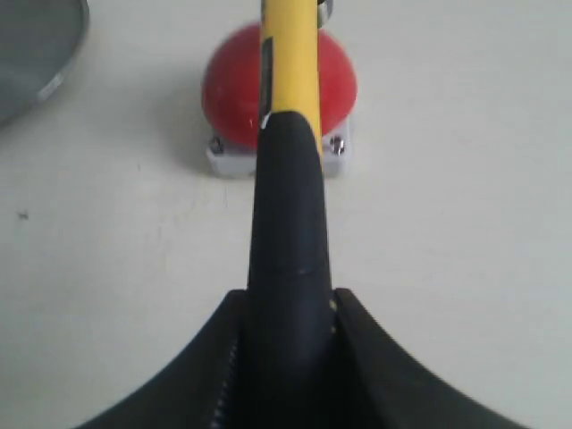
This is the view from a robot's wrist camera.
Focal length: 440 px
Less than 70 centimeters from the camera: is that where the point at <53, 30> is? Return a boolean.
True
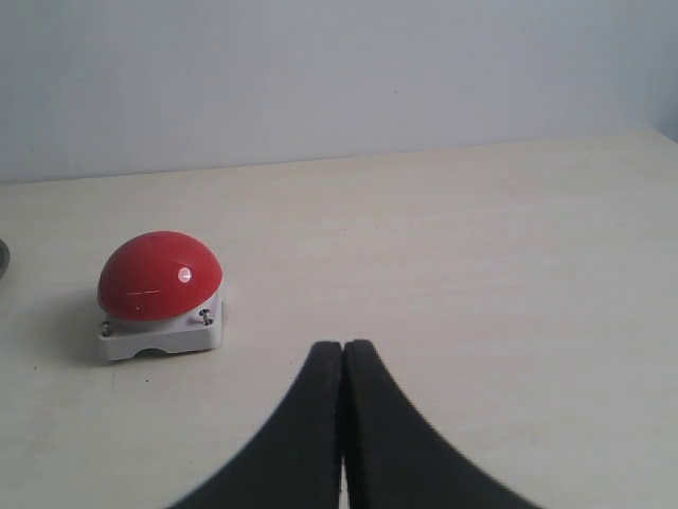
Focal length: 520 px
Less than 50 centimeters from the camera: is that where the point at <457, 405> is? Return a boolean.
True
